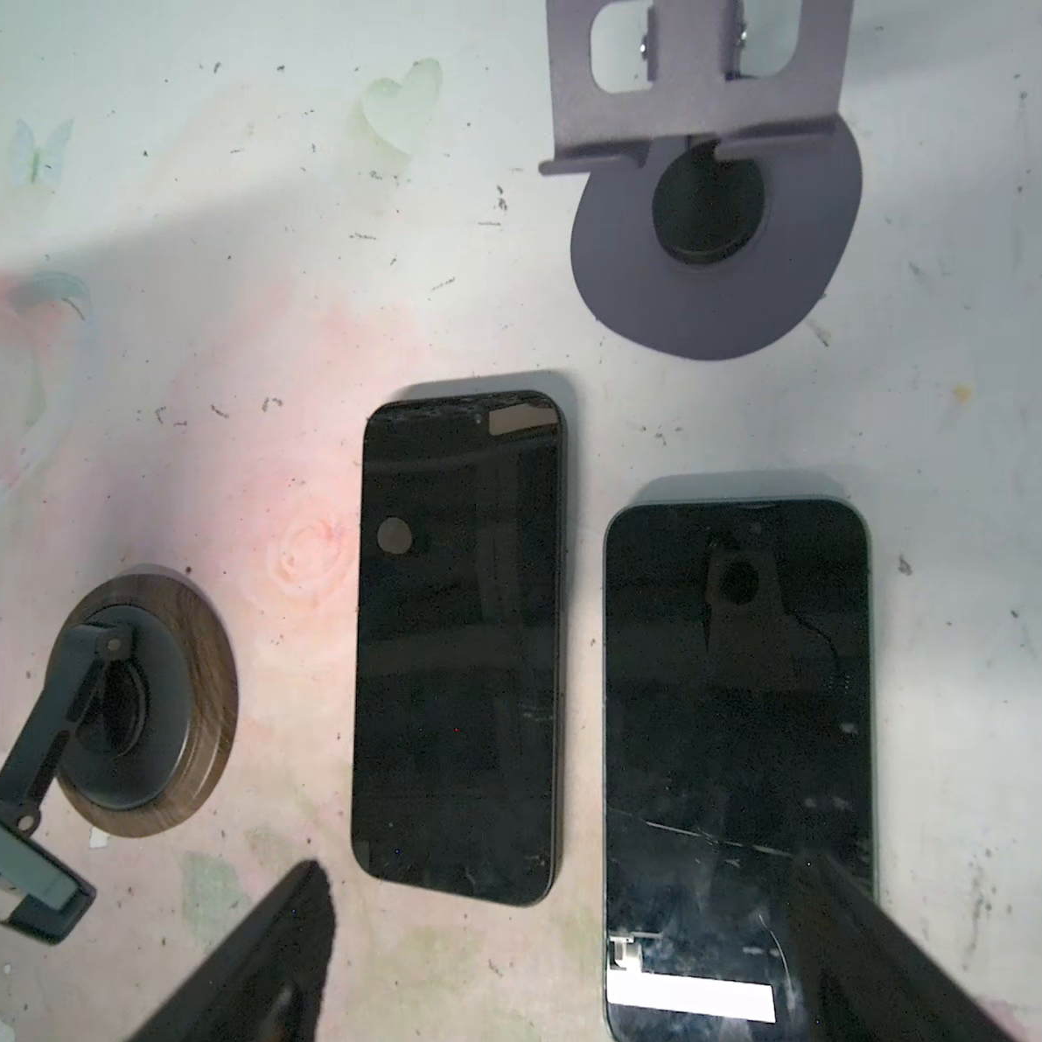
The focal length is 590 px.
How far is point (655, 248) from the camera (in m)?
0.189
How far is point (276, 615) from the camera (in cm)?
22.2
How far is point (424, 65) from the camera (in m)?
0.220
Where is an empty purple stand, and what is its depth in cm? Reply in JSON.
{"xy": [714, 246], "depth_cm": 18.0}
